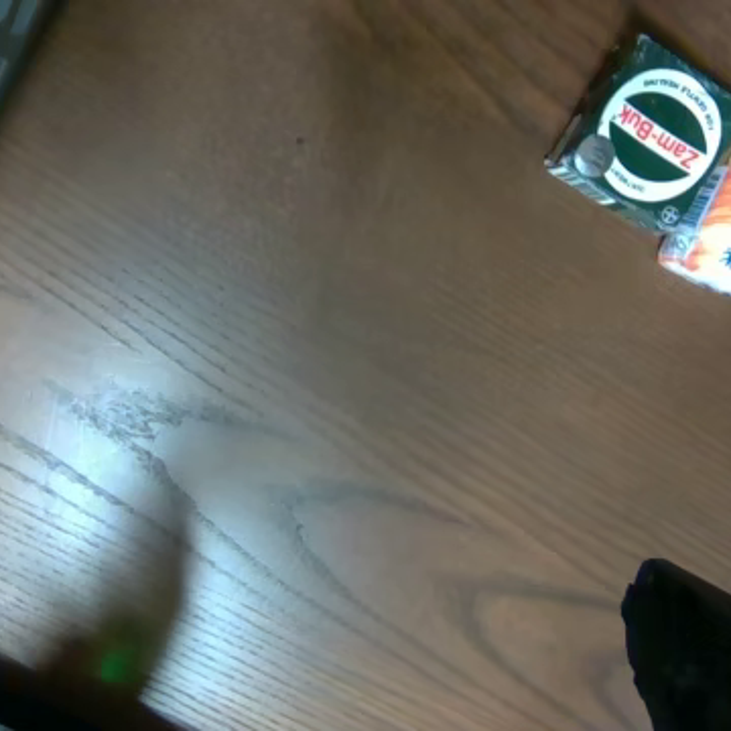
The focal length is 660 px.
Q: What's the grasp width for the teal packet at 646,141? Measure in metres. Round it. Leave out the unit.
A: 0.07
